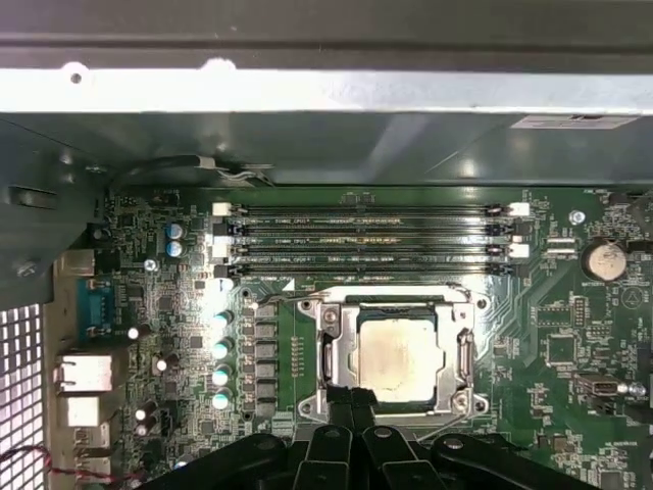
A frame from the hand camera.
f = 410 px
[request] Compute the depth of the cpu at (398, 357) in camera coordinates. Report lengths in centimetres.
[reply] I'd estimate 21.2 cm.
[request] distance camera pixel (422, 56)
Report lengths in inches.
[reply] I'd say 2.6 in.
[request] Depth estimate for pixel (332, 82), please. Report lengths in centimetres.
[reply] I'd say 6.6 cm.
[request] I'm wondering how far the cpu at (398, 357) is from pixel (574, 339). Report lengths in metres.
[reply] Around 0.101 m, point to point.
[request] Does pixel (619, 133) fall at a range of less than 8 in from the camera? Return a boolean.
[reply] true
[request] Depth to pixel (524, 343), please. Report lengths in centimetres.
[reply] 22.2 cm from the camera.
